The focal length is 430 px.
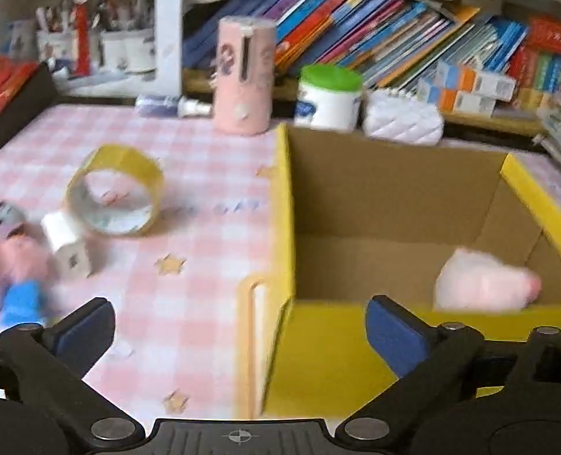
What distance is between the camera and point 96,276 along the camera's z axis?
14.09 inches

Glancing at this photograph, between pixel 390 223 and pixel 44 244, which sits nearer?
pixel 44 244

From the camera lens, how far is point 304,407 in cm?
26.8

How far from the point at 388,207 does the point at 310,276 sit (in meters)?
0.108

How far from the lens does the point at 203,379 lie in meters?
0.294

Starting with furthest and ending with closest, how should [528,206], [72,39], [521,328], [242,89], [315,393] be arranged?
[72,39] > [242,89] > [528,206] > [315,393] > [521,328]

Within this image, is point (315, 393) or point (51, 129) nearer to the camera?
point (315, 393)

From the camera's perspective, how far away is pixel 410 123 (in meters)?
0.625

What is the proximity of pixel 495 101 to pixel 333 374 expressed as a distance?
2.371ft

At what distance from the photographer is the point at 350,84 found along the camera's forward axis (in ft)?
1.902

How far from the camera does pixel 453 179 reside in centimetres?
41.0

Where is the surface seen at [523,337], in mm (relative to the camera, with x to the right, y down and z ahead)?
(148, 68, 228)

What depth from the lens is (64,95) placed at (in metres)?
0.695

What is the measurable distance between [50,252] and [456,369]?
15.16 inches

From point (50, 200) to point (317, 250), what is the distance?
11.71 inches

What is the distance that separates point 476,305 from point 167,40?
1.839 feet

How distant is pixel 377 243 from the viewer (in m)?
0.445

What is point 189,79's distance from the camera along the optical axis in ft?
2.208

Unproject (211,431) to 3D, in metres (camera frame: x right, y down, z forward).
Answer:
(-0.010, 0.032, 0.061)

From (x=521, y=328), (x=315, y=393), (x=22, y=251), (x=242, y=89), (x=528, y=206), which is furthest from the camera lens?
(x=242, y=89)

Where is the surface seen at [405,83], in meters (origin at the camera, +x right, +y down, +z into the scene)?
(0.231, -0.257, 0.736)

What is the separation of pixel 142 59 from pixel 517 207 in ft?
2.349

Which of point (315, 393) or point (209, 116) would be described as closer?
point (315, 393)
